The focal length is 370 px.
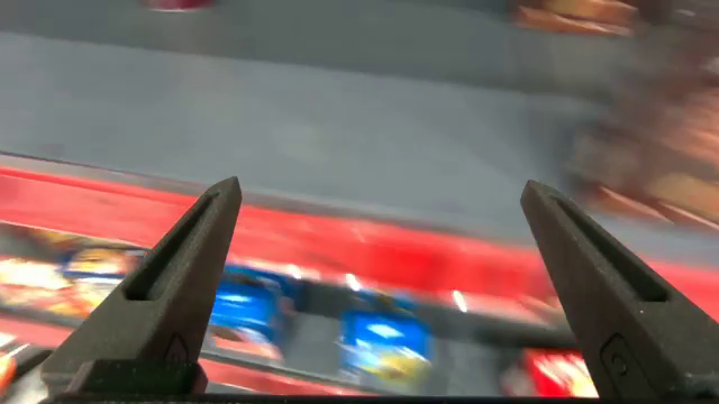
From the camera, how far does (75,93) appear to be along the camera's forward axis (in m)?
0.26

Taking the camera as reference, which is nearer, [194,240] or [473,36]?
[194,240]

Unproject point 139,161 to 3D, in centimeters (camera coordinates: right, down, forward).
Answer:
(-13.2, -2.4, 22.1)

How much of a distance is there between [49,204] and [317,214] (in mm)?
165

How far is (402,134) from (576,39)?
0.18 meters

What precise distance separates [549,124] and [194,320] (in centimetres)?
23.8

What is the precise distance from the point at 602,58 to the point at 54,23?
45.4 centimetres

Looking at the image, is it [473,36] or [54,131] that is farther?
[473,36]

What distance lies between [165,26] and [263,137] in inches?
6.90

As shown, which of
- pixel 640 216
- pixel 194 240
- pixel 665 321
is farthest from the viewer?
pixel 640 216

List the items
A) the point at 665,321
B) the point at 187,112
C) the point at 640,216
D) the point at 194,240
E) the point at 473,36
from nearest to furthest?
the point at 665,321
the point at 194,240
the point at 640,216
the point at 187,112
the point at 473,36

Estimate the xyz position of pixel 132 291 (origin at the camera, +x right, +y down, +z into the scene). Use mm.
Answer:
(-48, 19, 78)

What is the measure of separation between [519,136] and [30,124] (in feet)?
1.04

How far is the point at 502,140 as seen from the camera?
0.757ft

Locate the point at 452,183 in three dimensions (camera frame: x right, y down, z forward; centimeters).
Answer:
(5.4, -1.0, 21.0)

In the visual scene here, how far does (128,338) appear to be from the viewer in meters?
0.07

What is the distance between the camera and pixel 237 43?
301mm

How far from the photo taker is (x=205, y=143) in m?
0.23

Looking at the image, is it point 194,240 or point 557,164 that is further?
point 557,164

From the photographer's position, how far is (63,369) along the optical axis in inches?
2.41

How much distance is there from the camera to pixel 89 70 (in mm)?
278

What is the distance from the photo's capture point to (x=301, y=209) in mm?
199

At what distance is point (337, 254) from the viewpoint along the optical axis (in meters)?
0.21
